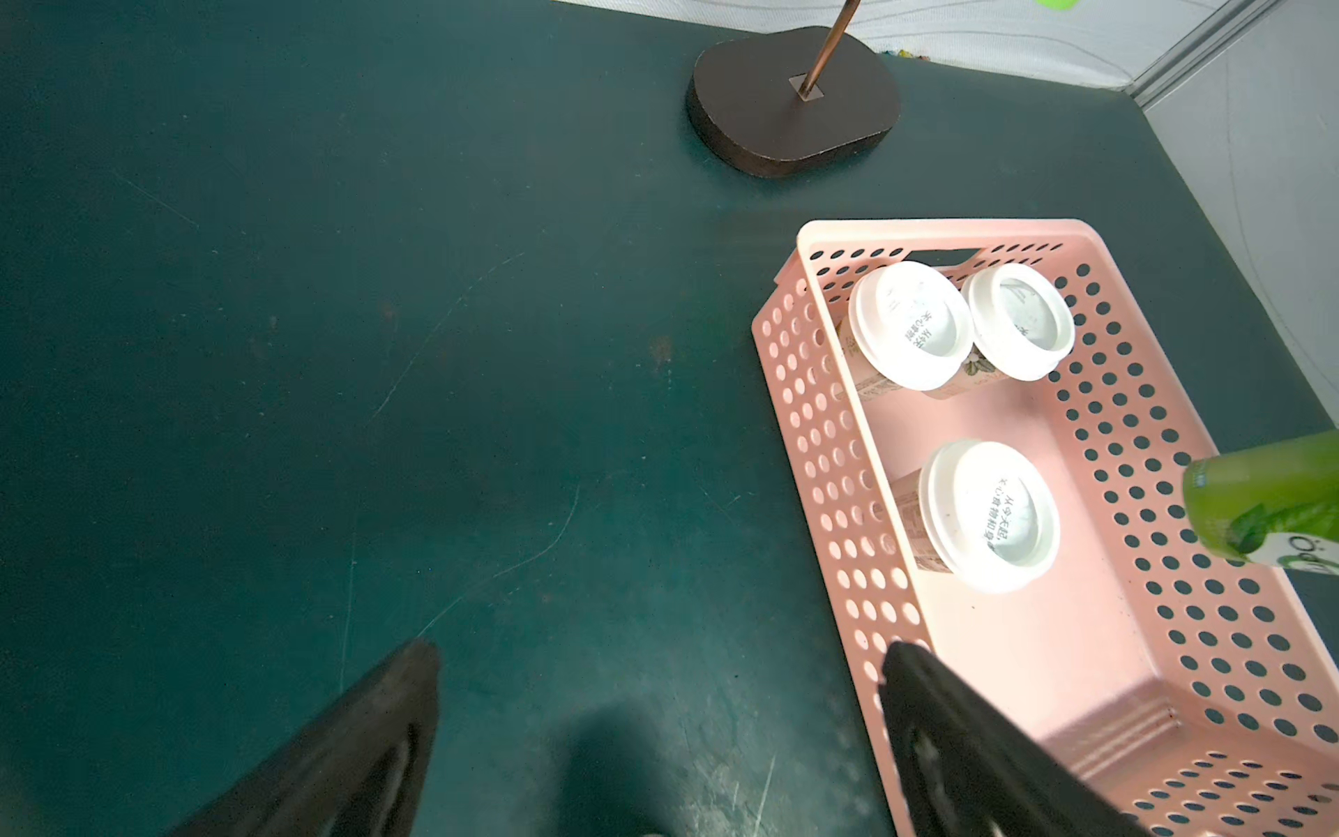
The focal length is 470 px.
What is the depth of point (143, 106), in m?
0.27
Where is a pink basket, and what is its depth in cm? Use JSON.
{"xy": [1155, 660], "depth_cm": 31.7}
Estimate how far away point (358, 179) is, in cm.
28.5
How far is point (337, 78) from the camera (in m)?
0.30
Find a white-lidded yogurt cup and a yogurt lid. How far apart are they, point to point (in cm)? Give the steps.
White-lidded yogurt cup: at (978, 510), depth ≈ 23.4 cm
Yogurt lid: at (909, 309), depth ≈ 26.3 cm
Difference across the image ≈ 10.2 cm
Depth difference = 26.3 - 23.4 = 2.9 cm
Straight-line distance = √(difference across the image² + depth difference²) = √(10.2² + 2.9²) = 10.6 cm
